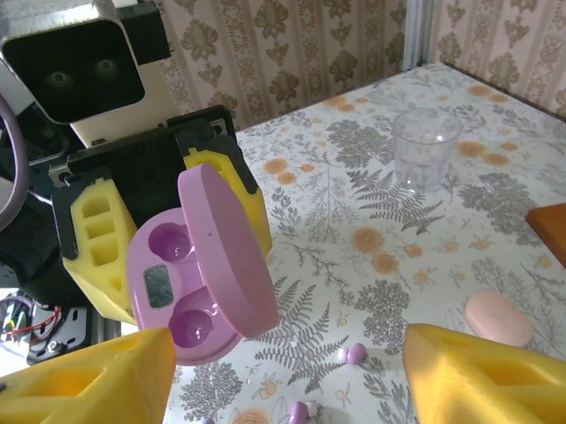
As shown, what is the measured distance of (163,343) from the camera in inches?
3.41

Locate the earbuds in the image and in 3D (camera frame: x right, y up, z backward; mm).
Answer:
(355, 353), at (68, -137, -332)

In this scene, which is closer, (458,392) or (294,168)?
(458,392)

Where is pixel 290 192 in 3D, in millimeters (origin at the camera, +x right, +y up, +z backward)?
(8, 30, -530)

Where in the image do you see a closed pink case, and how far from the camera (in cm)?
(500, 318), 31.9 cm

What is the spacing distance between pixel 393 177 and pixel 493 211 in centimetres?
14.0

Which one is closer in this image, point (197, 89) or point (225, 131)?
point (225, 131)

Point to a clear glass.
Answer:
[425,147]

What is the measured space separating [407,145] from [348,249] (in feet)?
0.487

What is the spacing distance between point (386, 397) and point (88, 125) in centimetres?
31.9

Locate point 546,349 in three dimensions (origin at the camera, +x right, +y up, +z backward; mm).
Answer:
(243, -128, -317)

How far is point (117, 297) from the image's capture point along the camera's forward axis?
0.124m

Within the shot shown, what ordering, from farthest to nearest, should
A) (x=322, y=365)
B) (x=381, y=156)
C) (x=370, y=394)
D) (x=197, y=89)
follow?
(x=197, y=89) > (x=381, y=156) > (x=322, y=365) > (x=370, y=394)

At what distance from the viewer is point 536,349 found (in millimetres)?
319

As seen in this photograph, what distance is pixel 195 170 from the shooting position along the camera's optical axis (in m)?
0.108

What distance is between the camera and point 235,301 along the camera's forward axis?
0.095 m

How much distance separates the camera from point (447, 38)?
713 millimetres

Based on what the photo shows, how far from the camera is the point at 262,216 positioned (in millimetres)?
150

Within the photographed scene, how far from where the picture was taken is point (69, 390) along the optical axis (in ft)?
0.236

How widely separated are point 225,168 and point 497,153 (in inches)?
19.61
